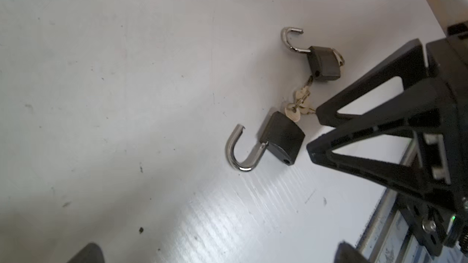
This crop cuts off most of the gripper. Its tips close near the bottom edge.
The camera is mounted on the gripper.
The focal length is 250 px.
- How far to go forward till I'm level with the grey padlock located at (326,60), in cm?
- 17.5 centimetres.
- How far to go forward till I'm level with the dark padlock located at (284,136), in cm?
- 10.6 centimetres.
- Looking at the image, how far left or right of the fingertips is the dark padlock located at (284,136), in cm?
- 5.2 centimetres right.
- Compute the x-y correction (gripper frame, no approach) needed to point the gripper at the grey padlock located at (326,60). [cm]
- 10.6 centimetres right; 2.6 centimetres up.
